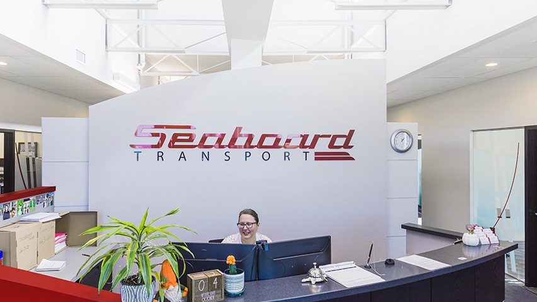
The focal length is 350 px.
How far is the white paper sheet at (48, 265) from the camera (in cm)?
326.8
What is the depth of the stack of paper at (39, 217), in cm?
357.8
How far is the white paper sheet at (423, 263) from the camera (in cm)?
255.5
